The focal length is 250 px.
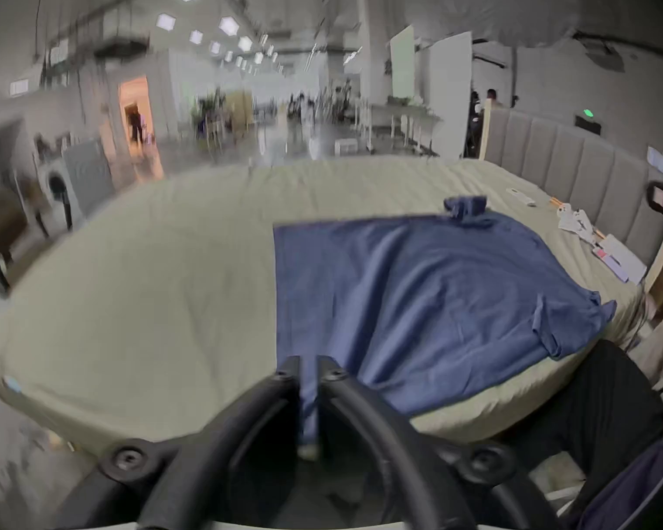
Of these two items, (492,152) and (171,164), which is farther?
(171,164)

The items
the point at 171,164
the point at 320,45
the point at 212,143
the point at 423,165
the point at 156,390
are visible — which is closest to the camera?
the point at 156,390

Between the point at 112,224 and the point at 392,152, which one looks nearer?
the point at 112,224

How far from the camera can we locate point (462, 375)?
25.3cm

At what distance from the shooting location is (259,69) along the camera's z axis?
5.446 m

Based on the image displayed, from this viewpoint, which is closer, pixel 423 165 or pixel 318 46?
pixel 423 165

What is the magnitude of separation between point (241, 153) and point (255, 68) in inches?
165.63

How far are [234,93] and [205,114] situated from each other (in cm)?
140.3

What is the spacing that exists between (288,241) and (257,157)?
337.3 cm

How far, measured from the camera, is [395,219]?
1.861ft

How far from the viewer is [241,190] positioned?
0.734m

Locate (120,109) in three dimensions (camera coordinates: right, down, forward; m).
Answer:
(-5.844, -4.354, 4.258)

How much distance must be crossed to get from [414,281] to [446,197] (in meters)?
0.464

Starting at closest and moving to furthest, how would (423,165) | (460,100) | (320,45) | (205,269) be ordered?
(205,269), (423,165), (460,100), (320,45)

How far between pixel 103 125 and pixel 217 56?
3.857 metres

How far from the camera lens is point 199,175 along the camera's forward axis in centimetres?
92.8

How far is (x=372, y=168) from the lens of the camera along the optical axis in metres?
0.939

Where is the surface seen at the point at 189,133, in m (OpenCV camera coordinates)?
(-3.585, -3.347, 5.039)

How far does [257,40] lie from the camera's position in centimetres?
494.9

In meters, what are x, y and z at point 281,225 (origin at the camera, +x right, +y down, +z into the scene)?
(-0.110, -0.088, 0.538)

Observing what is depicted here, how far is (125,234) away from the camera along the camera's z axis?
0.515 metres

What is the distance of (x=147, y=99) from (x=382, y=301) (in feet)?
26.217

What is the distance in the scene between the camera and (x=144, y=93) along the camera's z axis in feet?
14.301
